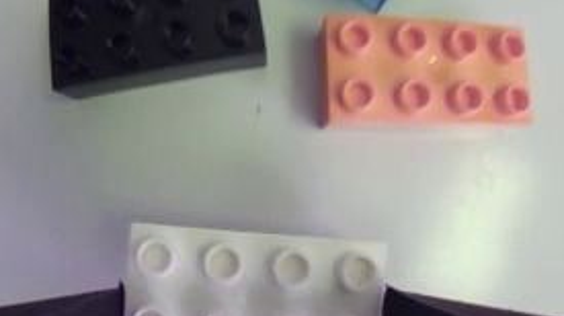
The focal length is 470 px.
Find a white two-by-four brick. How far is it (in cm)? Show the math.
Location: (257, 300)
Opposite edges: (125, 287), (381, 307)
Apparent size = √((381 − 125)² + (307 − 287)²) = 257 px
Actual size ≈ 6.3 cm
Distance from the camera = focal length × actual size ÷ apparent size = 470 × 6.3 ÷ 257 = 11.5 cm
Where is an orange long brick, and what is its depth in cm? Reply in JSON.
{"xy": [423, 72], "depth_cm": 12.1}
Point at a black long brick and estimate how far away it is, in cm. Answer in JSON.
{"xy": [158, 25], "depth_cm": 12.2}
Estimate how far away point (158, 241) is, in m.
0.110
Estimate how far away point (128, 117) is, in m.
0.142
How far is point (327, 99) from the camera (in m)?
0.124
